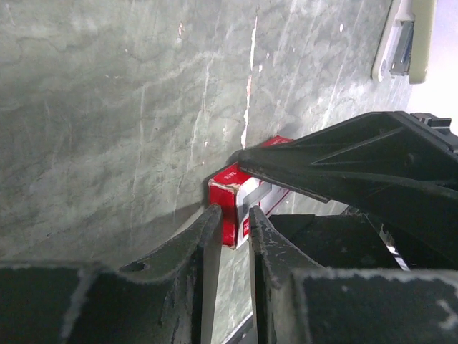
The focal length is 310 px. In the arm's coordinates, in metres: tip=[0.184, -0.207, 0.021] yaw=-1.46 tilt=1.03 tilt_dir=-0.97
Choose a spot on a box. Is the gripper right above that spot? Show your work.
Box: at (238, 191)
Spot straight below the gripper: (234, 210)
Error right in the image ≈ 0.002 m
Error up in the image ≈ 0.010 m
Image right, in the arm's axes = (cos(yaw), sin(yaw)) = (cos(-1.46), sin(-1.46)) = (0.111, -0.994)
Image up, in the arm's axes = (-sin(yaw), cos(yaw)) = (0.994, 0.111)
Move = error right · image right + error up · image up = 0.002 · (0.111, -0.994) + 0.010 · (0.994, 0.111) = (0.010, -0.001) m
Target = tip + move = (0.184, -0.207) + (0.010, -0.001) = (0.194, -0.208) m
Length of the move = √(0.010² + (-0.001)²) = 0.010 m
Lined up (within 0.02 m)? 0.010 < 0.02, so yes
